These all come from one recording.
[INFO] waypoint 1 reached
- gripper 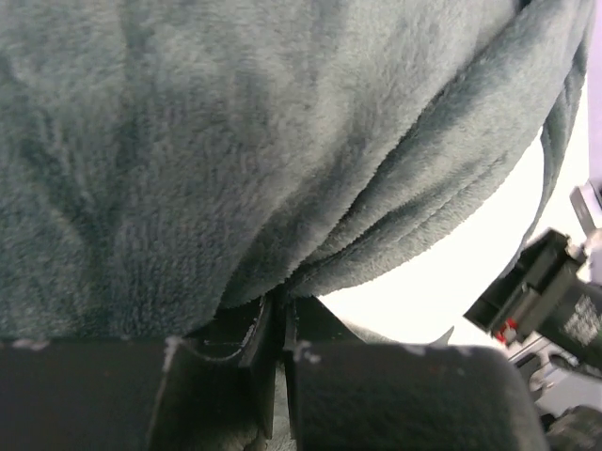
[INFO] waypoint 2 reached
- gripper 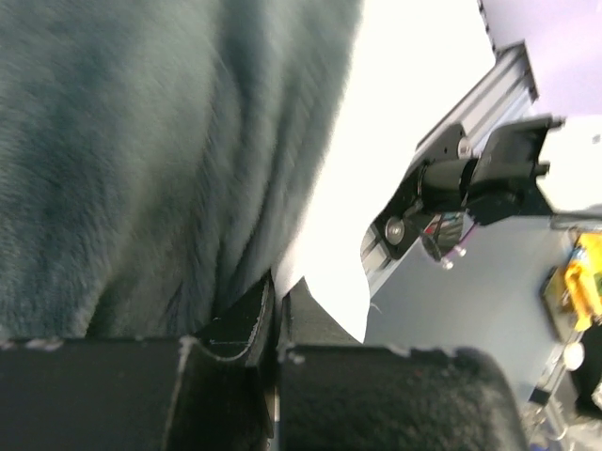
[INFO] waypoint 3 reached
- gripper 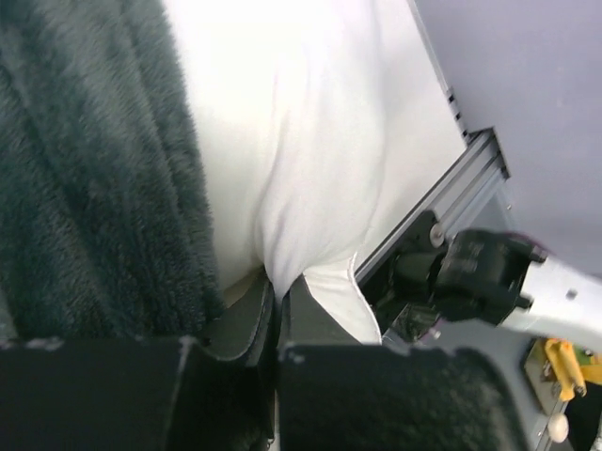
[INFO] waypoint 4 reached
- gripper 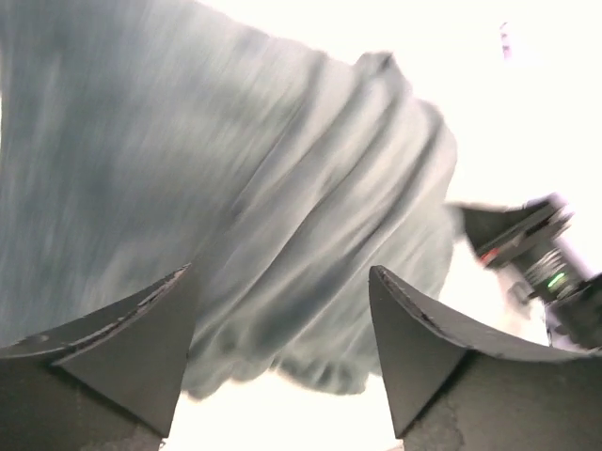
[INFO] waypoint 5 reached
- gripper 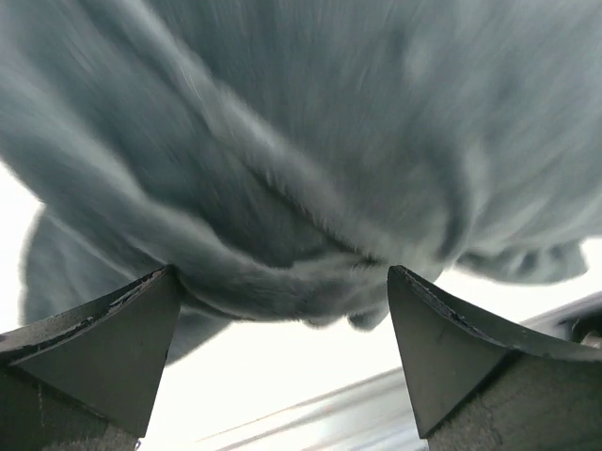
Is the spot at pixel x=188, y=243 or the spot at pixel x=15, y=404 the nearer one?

the spot at pixel x=15, y=404

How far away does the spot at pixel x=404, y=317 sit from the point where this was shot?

~12.7 cm

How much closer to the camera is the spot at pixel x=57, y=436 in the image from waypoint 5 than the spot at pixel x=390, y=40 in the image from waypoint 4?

51.9 cm

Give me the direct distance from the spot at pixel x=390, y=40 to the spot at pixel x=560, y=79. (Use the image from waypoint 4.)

~40.3 cm

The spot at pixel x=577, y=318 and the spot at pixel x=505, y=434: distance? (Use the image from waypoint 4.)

~36.8 cm

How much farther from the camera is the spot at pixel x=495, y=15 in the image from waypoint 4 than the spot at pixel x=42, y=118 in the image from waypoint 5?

65.3 cm

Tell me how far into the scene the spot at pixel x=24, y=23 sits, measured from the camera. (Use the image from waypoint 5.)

~11.1 cm

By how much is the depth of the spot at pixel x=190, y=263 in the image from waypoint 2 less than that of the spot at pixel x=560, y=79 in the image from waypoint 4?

61.2 cm

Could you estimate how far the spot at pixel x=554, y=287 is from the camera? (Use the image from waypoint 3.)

~31.5 cm

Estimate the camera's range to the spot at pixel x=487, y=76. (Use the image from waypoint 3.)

~53.8 cm

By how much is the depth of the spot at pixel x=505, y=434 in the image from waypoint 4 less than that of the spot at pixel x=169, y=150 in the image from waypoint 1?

2.0 cm

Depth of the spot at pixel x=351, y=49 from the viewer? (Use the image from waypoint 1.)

~8.6 cm

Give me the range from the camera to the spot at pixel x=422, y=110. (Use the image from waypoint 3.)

~49.5 cm

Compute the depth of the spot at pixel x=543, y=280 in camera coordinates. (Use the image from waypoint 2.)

~63.9 cm

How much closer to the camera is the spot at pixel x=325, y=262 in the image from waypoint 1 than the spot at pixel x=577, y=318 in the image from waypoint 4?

23.5 cm

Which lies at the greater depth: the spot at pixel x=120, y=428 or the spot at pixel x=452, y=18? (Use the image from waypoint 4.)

the spot at pixel x=452, y=18

